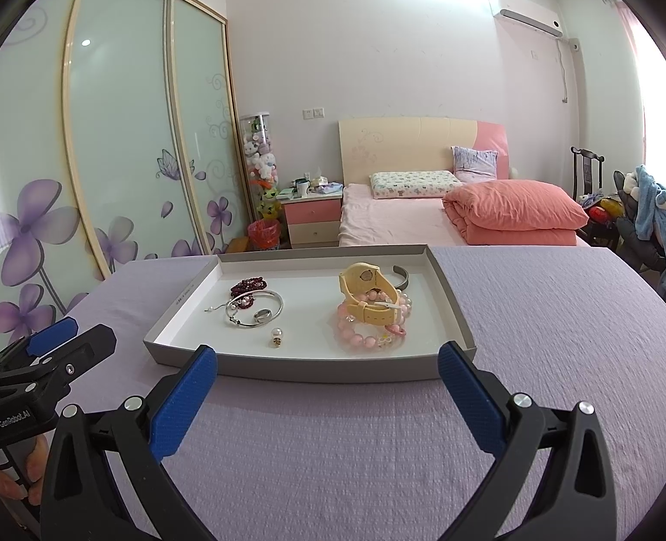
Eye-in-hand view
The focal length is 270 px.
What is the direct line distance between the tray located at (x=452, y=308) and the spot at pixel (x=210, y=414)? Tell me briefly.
Roughly 253 millimeters in a straight line.

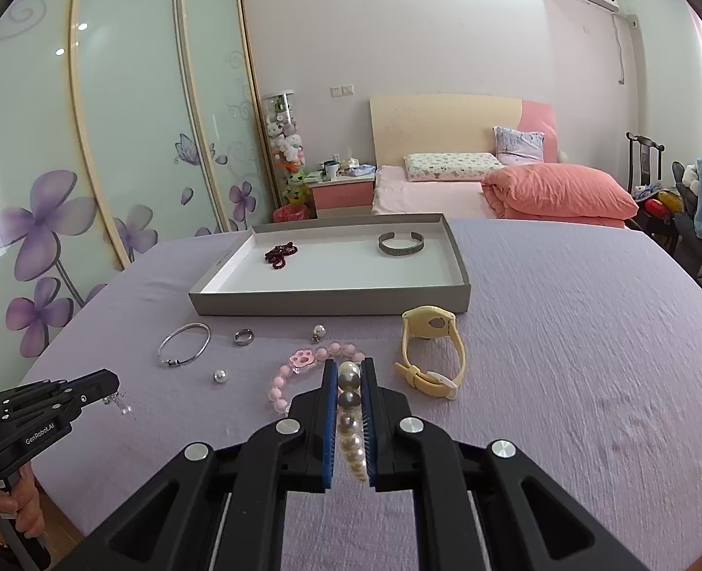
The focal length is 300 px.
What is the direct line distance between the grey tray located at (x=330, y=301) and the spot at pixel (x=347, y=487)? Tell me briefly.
Roughly 181 millimeters in a straight line.

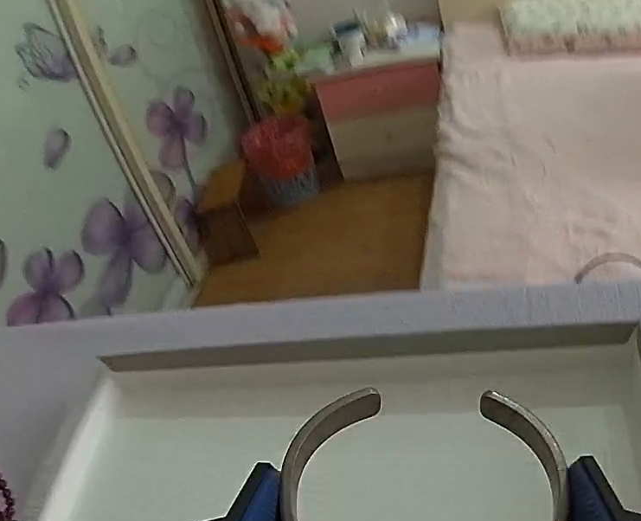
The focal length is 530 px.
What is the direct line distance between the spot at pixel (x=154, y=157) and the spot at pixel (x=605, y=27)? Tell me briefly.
Roughly 1440 millimeters in a straight line.

